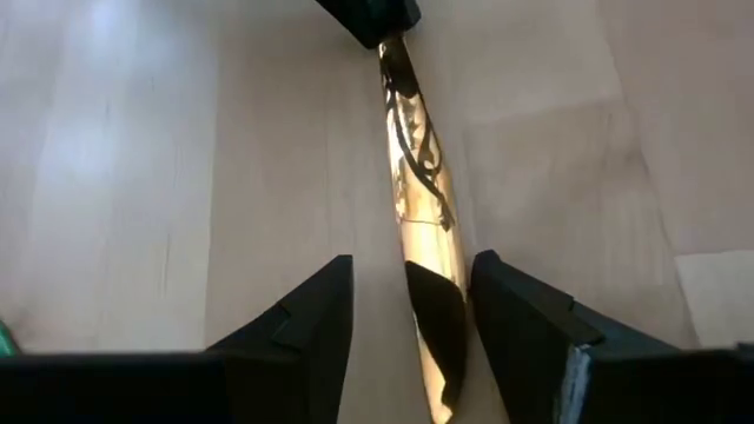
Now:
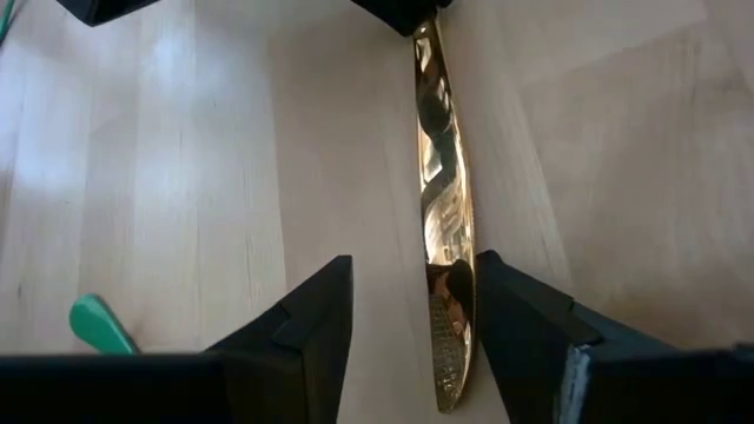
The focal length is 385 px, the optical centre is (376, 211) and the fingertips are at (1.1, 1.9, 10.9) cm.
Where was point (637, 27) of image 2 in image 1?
[568, 91]
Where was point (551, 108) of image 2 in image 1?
[491, 148]
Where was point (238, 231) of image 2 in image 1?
[159, 222]
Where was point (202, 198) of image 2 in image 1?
[119, 183]
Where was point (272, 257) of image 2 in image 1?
[195, 252]
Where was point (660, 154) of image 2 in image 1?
[573, 205]
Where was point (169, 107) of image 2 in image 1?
[95, 77]
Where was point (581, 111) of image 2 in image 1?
[515, 156]
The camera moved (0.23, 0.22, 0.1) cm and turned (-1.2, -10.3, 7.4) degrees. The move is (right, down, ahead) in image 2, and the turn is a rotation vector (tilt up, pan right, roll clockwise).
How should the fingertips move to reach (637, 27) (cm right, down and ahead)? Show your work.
Match in image 1: (568, 91)
Lens distortion: small
With the camera's turn undone = (568, 91) rotated by (1.2, 10.3, -7.4) degrees = (645, 36)
Disparity in y = 36 - 27 = 9 px, too small to triangulate
Depth ~ 9.9 cm
Right of the camera = (x - centre x) * depth / focal length = (637 - 376) * 9.9 / 385 = 6.7 cm
Down from the camera = (y - centre y) * depth / focal length = (27 - 211) * 9.9 / 385 = -4.7 cm
From the fingertips = (right, down, depth) - fingertips = (6.7, -4.7, 9.9) - (1.1, 1.9, 10.9) = (5.6, -6.6, -1.0) cm
Would closing now pinch that exact spot? no
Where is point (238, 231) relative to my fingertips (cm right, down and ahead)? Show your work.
Match in image 1: (159, 222)
Lens distortion: small
With the camera's turn undone = (159, 222) rotated by (1.2, 10.3, -7.4) degrees = (245, 235)
Disparity in x = 245 - 238 = 7 px, too small to triangulate
Depth ~ 15.2 cm
Right of the camera = (x - centre x) * depth / focal length = (238 - 376) * 15.2 / 385 = -5.4 cm
Down from the camera = (y - centre y) * depth / focal length = (231 - 211) * 15.2 / 385 = 0.8 cm
From the fingertips = (right, down, depth) - fingertips = (-5.4, 0.8, 15.2) - (1.1, 1.9, 10.9) = (-6.5, -1.1, 4.3) cm
Would closing now pinch that exact spot? no
